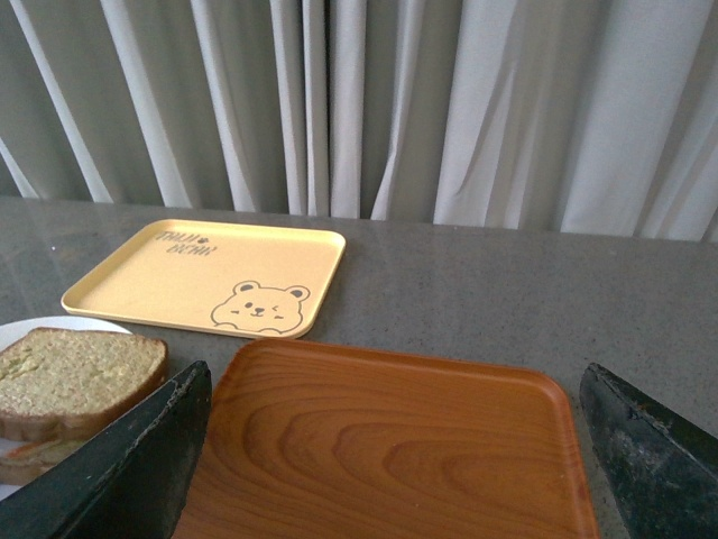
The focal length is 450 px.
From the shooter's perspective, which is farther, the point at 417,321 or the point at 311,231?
the point at 311,231

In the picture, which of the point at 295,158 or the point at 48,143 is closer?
the point at 295,158

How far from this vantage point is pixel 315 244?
637mm

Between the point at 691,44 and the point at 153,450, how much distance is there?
0.620 metres

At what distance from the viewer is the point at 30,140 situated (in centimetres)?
74.0

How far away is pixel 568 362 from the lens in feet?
1.424

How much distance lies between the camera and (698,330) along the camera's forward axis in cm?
47.1

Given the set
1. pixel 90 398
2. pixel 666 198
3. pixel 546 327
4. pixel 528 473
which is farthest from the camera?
pixel 666 198

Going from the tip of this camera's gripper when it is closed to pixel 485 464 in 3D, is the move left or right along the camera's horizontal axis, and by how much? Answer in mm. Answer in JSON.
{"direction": "right", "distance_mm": 89}

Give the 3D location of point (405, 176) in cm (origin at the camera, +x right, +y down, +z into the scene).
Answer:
(6.8, -14.3, 65.2)

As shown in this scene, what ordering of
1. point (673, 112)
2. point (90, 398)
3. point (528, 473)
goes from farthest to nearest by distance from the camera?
point (673, 112), point (528, 473), point (90, 398)

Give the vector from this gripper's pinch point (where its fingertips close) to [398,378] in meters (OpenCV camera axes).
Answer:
(0.029, 0.075, 0.317)

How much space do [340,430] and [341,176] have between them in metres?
0.399

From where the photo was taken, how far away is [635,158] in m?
0.557

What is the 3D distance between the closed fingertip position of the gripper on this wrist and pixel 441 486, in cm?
26.9

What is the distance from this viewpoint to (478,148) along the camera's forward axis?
58.3 cm

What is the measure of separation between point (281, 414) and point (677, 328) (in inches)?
16.65

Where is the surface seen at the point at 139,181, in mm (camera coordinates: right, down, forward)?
(-382, -163, 772)

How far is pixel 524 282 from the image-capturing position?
0.553m

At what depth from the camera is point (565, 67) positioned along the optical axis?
536 millimetres

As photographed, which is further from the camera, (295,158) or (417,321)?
(295,158)

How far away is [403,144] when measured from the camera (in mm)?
621

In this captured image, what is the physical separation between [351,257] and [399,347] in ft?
0.616

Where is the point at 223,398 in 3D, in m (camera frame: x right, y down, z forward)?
(-0.122, 0.111, 0.401)

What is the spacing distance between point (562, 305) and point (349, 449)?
30.4 centimetres

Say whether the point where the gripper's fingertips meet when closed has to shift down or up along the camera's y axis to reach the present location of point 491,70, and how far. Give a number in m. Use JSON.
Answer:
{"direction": "up", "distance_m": 0.261}

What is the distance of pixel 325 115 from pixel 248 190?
18.0 cm
